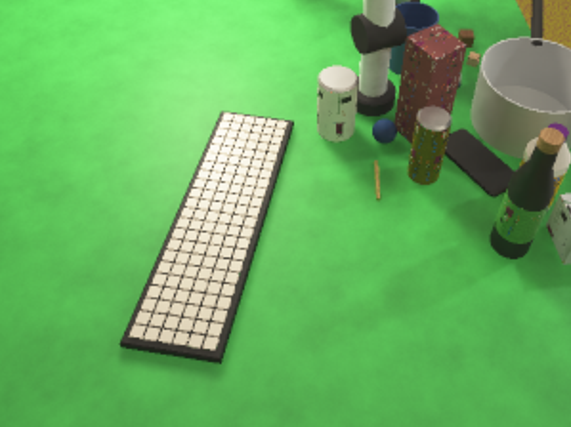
Depth estimate for the pot at (533, 86), please.
(A) 61 in
(B) 44 in
(C) 86 in
(D) 120 in
Answer:
B
Depth estimate for the spot at (159, 81), please.
(A) 45 in
(B) 22 in
Answer:
A
Depth estimate for the keyboard at (211, 243), please.
(A) 67 in
(B) 19 in
(C) 126 in
(D) 36 in
Answer:
D
Depth estimate for the can at (428, 145), please.
(A) 36 in
(B) 18 in
Answer:
A
